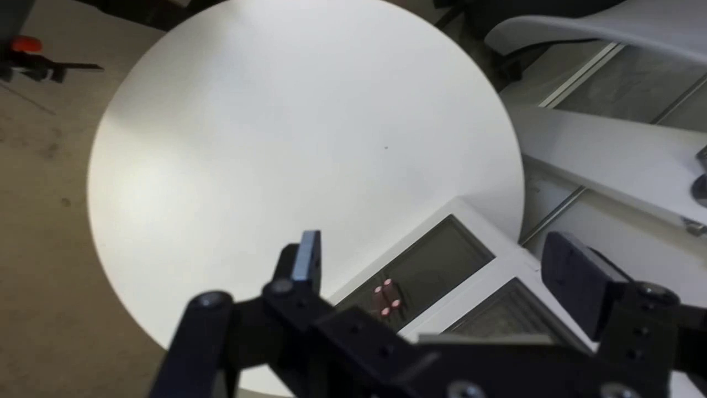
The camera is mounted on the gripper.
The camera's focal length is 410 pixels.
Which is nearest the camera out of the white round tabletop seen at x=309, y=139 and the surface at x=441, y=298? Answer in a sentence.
Between the white round tabletop seen at x=309, y=139 and the surface at x=441, y=298, the one closer to the camera is the surface at x=441, y=298.
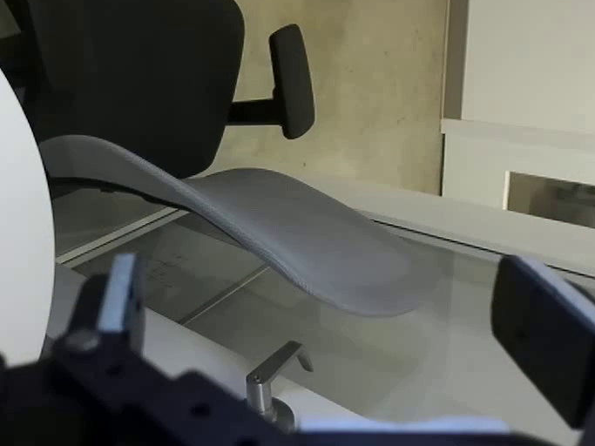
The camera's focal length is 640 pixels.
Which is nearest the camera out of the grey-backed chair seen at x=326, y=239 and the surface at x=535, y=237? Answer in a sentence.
Between the grey-backed chair seen at x=326, y=239 and the surface at x=535, y=237, the one closer to the camera is the grey-backed chair seen at x=326, y=239.
